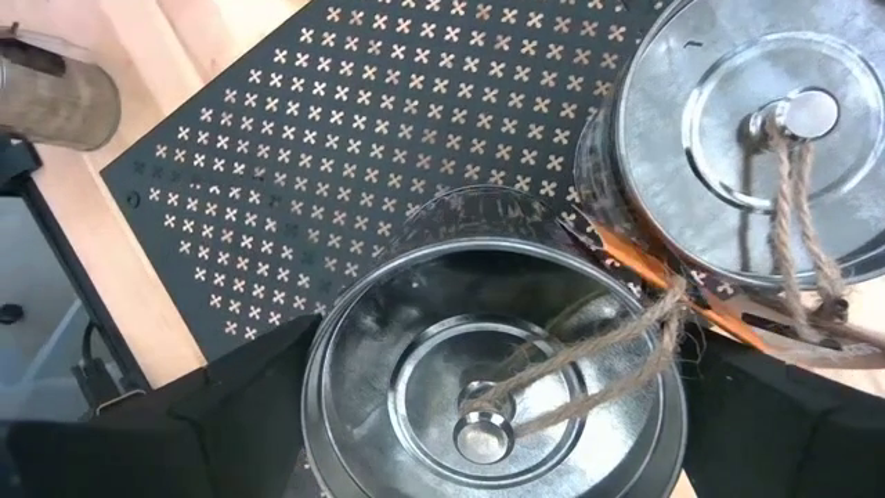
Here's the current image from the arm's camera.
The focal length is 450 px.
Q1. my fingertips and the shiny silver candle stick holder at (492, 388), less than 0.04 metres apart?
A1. yes

